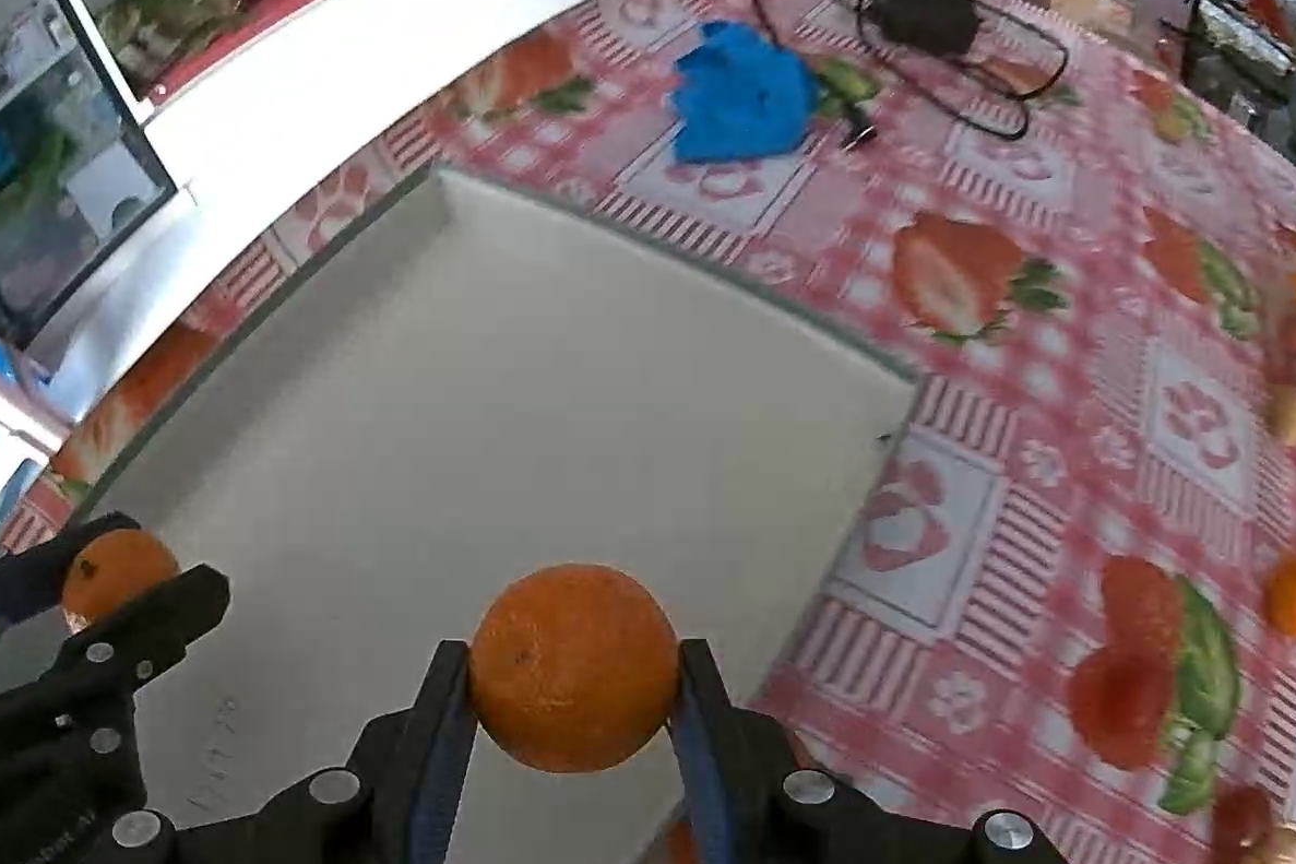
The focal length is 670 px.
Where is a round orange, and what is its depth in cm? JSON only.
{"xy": [575, 648], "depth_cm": 10.3}
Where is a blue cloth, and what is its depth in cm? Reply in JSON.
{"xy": [745, 96], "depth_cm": 29.5}
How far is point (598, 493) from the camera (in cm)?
20.9
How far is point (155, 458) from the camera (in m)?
0.21
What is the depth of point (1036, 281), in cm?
23.6
